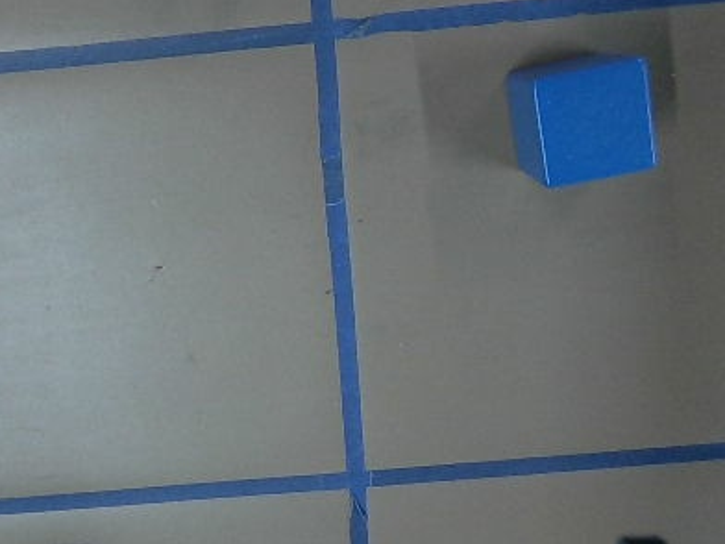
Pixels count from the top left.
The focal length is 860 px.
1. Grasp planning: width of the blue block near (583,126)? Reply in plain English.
0.062 m wide.
